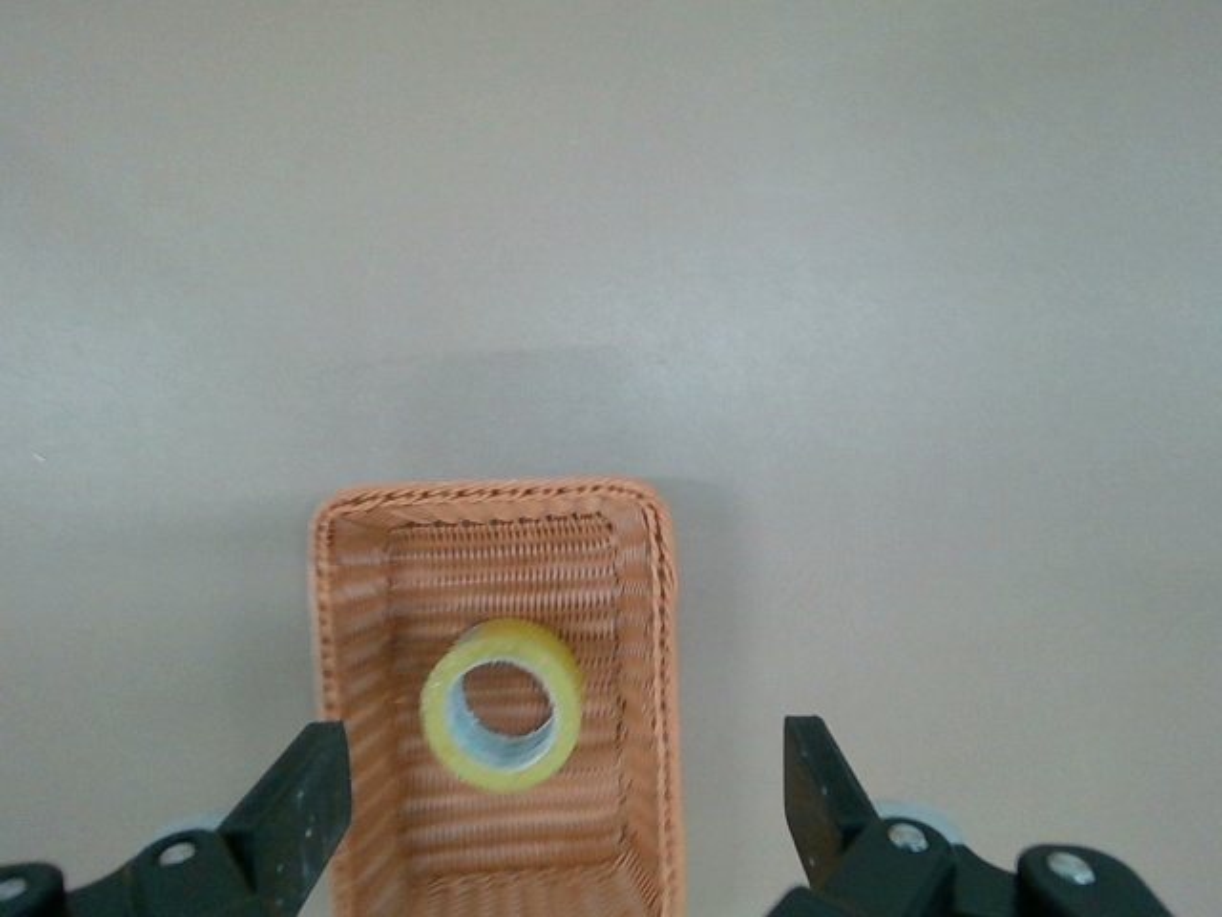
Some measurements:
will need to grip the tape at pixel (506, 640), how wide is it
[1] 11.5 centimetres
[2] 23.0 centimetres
[1]
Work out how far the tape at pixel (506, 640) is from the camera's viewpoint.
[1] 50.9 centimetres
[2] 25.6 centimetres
[1]
